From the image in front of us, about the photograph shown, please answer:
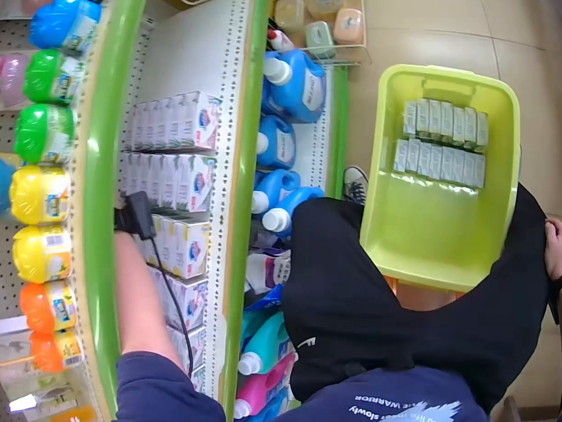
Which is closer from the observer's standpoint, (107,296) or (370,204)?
(107,296)

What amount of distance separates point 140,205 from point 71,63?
0.223 m

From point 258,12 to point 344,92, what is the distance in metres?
0.423

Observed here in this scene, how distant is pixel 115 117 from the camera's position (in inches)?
9.41

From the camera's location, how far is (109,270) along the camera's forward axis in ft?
0.822

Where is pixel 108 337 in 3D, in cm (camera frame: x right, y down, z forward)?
(-19.4, 14.9, 25.7)

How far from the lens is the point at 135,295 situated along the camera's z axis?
1.016 ft

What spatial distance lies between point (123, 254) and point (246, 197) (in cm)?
23.8

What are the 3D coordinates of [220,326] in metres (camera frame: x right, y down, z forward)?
(-0.115, 0.229, 0.518)

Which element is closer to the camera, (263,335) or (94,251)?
(94,251)

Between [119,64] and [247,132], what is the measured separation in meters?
0.274

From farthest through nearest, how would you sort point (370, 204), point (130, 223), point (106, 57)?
point (370, 204) → point (130, 223) → point (106, 57)

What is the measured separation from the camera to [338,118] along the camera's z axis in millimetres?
804

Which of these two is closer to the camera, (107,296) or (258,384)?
(107,296)

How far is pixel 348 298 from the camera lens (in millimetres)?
414

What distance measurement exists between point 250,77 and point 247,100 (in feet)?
0.151

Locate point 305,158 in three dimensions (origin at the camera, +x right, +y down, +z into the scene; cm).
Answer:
(7.4, -15.6, 84.1)

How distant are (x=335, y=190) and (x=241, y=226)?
405mm

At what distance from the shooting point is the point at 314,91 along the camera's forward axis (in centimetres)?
71.1

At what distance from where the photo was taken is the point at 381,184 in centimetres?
86.5

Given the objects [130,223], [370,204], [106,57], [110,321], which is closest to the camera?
[106,57]

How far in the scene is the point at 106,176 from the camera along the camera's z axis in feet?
0.784

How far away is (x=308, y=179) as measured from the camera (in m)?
0.834
